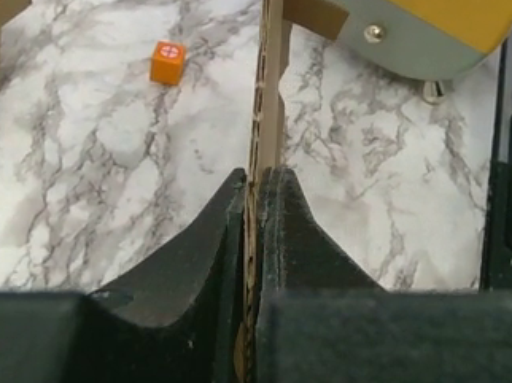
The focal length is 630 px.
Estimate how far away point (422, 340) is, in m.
0.03
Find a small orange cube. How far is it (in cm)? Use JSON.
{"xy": [169, 56], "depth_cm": 59.5}
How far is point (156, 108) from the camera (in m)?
0.58
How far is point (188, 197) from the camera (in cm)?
51.7
